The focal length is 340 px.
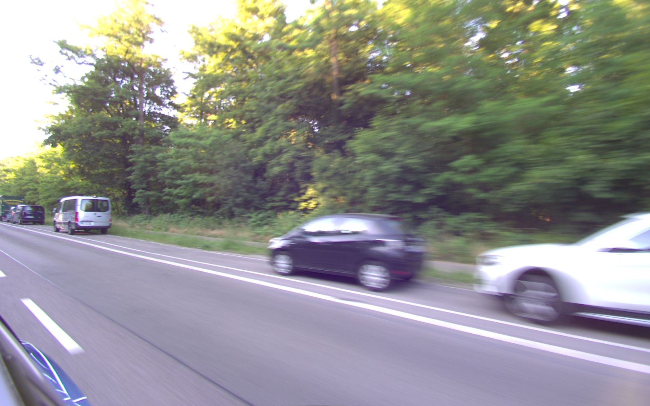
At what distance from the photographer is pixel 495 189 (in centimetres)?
1303

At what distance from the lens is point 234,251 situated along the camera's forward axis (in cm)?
1402

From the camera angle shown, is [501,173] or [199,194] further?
[199,194]

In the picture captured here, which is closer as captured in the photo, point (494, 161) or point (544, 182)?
point (544, 182)

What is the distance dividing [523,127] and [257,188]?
14.8 metres

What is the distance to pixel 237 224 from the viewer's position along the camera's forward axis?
21138mm

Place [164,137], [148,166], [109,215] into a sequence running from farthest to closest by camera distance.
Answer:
[164,137] → [148,166] → [109,215]

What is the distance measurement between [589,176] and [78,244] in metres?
19.3

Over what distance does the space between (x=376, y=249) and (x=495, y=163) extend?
295 inches

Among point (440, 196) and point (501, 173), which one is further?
point (440, 196)

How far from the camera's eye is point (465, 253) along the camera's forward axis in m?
10.7

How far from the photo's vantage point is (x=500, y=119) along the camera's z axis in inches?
437

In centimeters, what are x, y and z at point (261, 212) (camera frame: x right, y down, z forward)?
(-344, 59, 1968)

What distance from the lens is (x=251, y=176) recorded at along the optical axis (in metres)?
19.8

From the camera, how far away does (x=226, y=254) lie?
13282mm

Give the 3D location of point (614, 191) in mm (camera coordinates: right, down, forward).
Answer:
(7889, -264, 9049)

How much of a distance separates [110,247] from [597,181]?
17221 millimetres

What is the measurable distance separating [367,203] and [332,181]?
2213 mm

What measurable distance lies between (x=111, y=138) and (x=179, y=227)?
12112mm

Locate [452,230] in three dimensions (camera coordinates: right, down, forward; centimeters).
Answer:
(475, 99, 1208)

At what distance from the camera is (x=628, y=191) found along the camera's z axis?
9.07 meters

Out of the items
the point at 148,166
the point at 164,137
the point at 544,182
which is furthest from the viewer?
the point at 164,137

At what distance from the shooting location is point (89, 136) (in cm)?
2894
